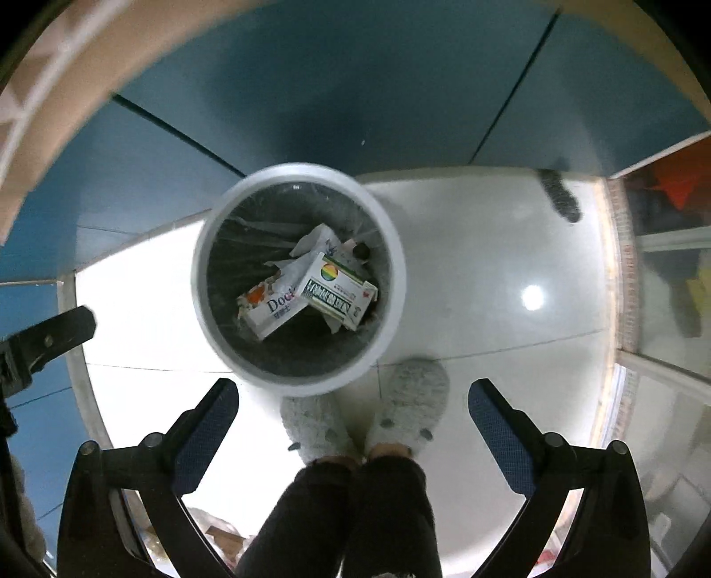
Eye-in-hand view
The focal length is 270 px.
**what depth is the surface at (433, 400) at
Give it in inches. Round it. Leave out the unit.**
19

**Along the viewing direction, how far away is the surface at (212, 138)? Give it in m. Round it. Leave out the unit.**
0.24

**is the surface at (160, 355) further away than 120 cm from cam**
No

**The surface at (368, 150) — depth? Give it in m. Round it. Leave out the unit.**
0.36

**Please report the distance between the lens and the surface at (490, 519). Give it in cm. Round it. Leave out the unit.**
51

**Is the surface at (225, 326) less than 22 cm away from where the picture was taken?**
No

